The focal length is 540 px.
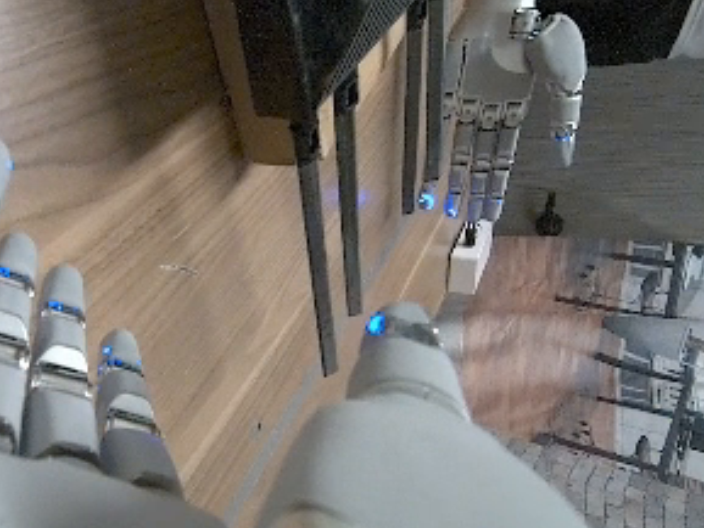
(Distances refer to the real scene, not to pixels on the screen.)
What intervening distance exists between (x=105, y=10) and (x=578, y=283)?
1135 mm

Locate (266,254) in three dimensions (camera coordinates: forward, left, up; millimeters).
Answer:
(410, 64, 7)

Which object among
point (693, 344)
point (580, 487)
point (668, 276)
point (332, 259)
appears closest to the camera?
point (332, 259)

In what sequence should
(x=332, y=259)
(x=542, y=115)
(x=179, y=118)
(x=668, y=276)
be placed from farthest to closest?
(x=542, y=115) → (x=668, y=276) → (x=332, y=259) → (x=179, y=118)

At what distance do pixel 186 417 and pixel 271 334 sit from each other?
11.9 cm

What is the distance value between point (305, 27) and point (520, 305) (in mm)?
1020

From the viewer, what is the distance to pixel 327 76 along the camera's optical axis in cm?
24.2

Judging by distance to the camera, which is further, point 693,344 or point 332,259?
point 693,344

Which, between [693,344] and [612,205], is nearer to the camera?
[693,344]

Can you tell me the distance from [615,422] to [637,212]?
1483 millimetres

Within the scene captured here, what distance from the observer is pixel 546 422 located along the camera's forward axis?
91.8 cm

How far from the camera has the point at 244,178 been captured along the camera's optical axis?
1.205ft

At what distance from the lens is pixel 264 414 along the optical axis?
1.430 feet

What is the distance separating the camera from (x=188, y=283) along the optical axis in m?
0.316

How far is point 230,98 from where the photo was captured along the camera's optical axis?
1.108 feet

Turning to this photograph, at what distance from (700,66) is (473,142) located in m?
1.614

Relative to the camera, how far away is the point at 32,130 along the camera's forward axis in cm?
20.0

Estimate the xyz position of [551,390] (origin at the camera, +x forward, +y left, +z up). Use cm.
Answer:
(97.9, -29.3, -19.0)

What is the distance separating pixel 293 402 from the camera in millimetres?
487

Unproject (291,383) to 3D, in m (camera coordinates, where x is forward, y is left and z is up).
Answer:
(0.477, 0.053, -0.097)

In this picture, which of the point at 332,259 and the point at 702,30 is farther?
the point at 702,30

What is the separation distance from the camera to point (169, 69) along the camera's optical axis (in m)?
0.282

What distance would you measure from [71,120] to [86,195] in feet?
0.102
